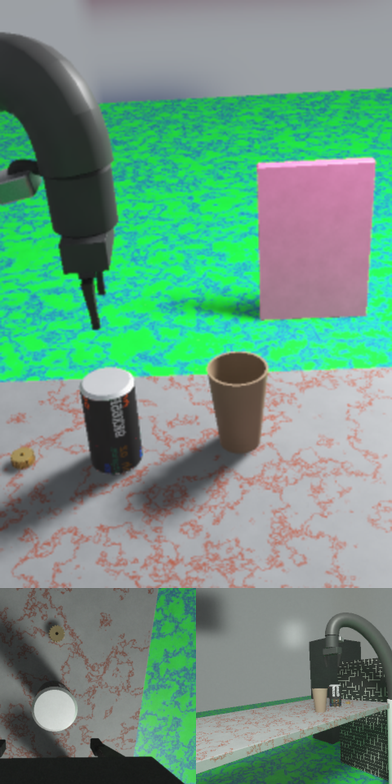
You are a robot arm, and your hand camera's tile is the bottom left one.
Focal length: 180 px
Operator: Find the distance between the can near (54, 707) and the gear near (57, 630).
A: 85.7 centimetres
B: 49.4 centimetres
C: 28.5 centimetres
D: 16.4 centimetres
Robot: D: 16.4 centimetres
Operator: How far from the camera would you say the can near (54, 707) is?
A: 16.4 centimetres
B: 11.2 centimetres
C: 35.1 centimetres
D: 24.0 centimetres
Robot: D: 24.0 centimetres
Operator: depth of pixel (187, 705)
A: 117.8 centimetres
B: 197.9 centimetres
Robot: A: 117.8 centimetres
Operator: How far away does the gear near (57, 630) sit from the point where this was shot?
A: 22.9 centimetres
B: 33.6 centimetres
Robot: B: 33.6 centimetres
Operator: Which lies at a shorter distance from the camera: pixel (149, 735) or pixel (95, 686)?
A: pixel (149, 735)
B: pixel (95, 686)
Robot: B: pixel (95, 686)
Operator: What's the distance between pixel (149, 735) and pixel (95, 686)?
A: 47.5 centimetres
B: 157.1 centimetres
C: 285.8 centimetres
D: 86.4 centimetres
Robot: D: 86.4 centimetres
Operator: How far is pixel (118, 594) from me, looking through this camera?
A: 18.1 centimetres
B: 8.8 centimetres
C: 4.3 centimetres
D: 37.3 centimetres
Robot: D: 37.3 centimetres
